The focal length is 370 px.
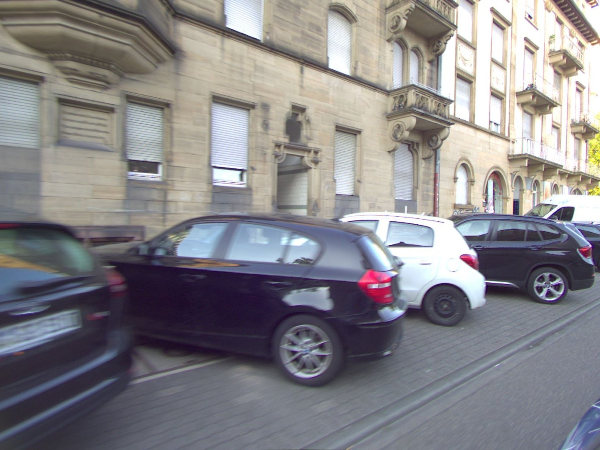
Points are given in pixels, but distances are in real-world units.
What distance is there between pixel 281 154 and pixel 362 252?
24.6 ft

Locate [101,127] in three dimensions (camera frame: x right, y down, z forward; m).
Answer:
(-4.10, -1.94, 7.70)

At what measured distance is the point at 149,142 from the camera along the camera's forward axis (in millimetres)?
8346

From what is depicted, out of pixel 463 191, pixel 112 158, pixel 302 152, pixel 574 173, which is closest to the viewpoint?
pixel 112 158

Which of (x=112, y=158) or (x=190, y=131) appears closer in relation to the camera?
(x=112, y=158)

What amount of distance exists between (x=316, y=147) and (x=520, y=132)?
617 inches

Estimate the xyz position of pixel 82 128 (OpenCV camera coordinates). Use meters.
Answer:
(-4.34, -1.86, 7.49)

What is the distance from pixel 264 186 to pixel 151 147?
117 inches

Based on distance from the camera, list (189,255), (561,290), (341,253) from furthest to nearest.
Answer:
(561,290) → (189,255) → (341,253)

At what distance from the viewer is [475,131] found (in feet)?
57.2

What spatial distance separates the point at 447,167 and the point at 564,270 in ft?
32.5

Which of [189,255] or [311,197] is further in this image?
[311,197]

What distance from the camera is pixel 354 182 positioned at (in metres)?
12.5

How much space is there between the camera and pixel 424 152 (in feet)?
48.2

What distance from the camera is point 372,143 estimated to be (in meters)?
12.8

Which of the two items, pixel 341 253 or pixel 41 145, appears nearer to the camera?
pixel 341 253

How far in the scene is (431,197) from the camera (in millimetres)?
15116

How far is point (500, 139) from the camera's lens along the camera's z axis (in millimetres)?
19096

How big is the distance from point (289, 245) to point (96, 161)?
19.4 feet

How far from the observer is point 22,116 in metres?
6.92

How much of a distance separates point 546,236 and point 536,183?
1989 centimetres

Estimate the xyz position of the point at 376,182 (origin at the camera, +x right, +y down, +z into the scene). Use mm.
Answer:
(2675, -1434, 12979)

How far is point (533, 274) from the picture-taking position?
677 cm
